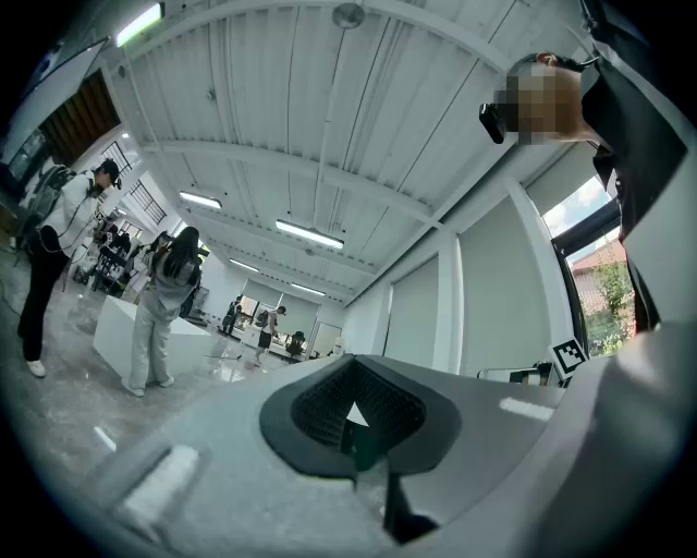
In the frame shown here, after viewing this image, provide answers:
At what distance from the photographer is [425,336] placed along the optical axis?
5.666ft

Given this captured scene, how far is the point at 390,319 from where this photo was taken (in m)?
2.77

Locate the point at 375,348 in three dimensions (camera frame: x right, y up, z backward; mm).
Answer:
(434, -1228, -2623)

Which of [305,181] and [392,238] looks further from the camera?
[392,238]

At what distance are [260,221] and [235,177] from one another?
3.384 ft

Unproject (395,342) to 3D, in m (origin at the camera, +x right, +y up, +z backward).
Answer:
(0.695, -1.008, -2.312)

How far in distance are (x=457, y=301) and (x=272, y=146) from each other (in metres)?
2.60

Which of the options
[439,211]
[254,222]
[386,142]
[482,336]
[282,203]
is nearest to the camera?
[482,336]

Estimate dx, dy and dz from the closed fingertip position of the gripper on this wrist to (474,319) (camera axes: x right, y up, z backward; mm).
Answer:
(1027, -315, -1040)

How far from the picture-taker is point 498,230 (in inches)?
44.24

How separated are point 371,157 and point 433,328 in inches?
76.63

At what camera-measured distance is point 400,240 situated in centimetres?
251.6

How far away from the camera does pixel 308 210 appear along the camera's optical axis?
2431mm

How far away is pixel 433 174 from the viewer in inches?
57.90

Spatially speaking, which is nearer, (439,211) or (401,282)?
(439,211)

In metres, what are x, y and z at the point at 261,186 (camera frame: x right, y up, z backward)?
(-1.326, 1.347, -2.148)

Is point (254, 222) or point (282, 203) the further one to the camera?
point (254, 222)

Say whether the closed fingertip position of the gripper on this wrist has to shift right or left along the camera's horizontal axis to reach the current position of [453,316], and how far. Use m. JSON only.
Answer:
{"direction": "right", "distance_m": 0.898}

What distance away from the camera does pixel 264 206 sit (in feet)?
8.34

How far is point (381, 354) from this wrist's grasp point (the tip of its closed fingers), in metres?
2.83

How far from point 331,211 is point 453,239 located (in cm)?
169.3

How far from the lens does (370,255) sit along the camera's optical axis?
3.10 m

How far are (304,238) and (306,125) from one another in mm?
2030

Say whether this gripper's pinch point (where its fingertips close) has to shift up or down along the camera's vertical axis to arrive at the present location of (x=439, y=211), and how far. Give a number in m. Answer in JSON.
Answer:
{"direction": "up", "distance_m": 0.767}

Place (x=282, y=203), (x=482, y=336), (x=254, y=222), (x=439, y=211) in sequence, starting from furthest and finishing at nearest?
(x=254, y=222) > (x=282, y=203) > (x=439, y=211) > (x=482, y=336)

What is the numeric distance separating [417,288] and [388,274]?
3.075 ft

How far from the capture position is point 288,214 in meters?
2.60
